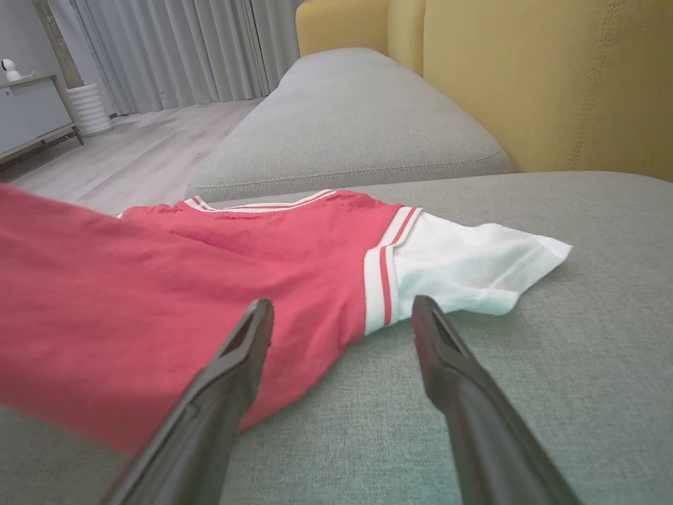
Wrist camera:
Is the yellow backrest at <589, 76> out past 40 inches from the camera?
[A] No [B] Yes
A
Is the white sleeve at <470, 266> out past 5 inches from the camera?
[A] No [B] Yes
B
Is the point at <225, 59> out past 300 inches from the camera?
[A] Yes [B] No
B
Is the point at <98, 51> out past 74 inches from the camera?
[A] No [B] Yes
B
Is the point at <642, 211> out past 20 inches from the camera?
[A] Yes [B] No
B
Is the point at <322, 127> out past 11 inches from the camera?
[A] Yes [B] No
A
